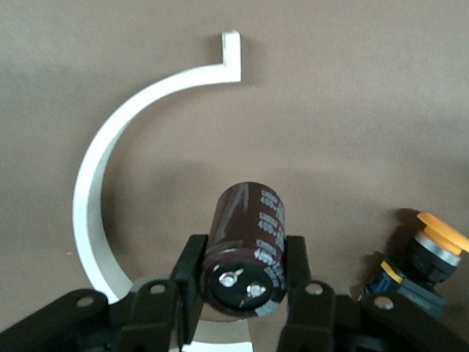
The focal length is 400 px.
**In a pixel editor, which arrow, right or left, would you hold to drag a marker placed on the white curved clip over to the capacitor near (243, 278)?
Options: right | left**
right

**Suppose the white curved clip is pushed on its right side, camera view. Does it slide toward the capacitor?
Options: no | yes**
no

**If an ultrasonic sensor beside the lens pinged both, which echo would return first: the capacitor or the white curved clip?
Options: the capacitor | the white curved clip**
the capacitor

